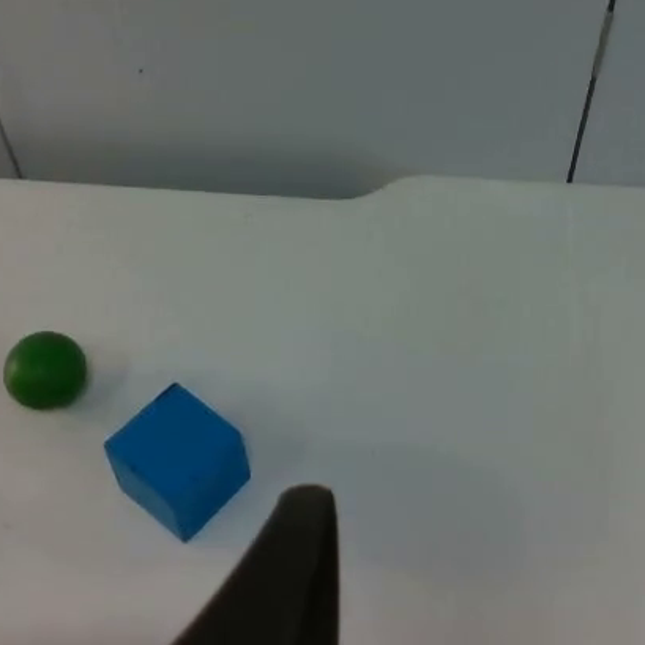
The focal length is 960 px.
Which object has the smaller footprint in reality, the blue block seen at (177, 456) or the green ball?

The green ball.

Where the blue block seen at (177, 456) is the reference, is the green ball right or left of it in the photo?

Left.

